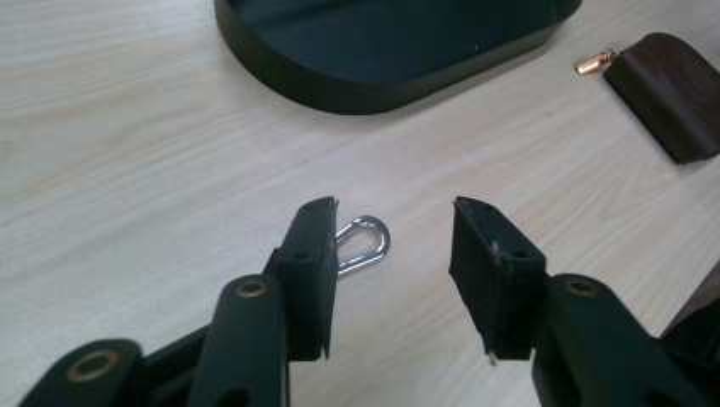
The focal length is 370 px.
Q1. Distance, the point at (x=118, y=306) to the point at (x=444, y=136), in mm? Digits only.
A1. 188

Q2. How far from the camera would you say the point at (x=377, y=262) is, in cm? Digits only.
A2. 18.4

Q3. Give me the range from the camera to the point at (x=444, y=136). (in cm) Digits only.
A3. 22.7

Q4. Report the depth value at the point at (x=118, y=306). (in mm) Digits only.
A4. 146

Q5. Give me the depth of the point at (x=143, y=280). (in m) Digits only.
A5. 0.152

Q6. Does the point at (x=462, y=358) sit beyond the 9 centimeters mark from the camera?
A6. Yes

